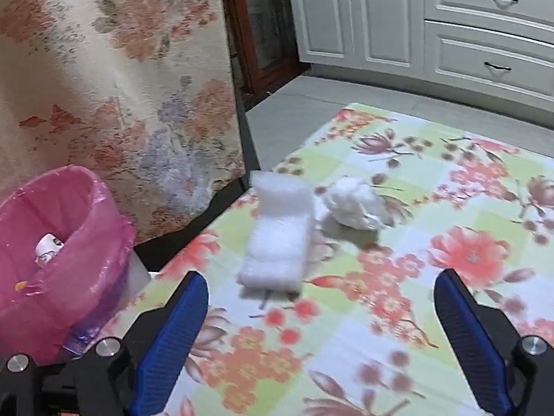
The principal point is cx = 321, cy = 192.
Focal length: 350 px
Q1. pos of the white tissue wad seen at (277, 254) relative to cam, x right, y up, z backward, in centimetres
A1. (-3.7, -5.8, -29.2)

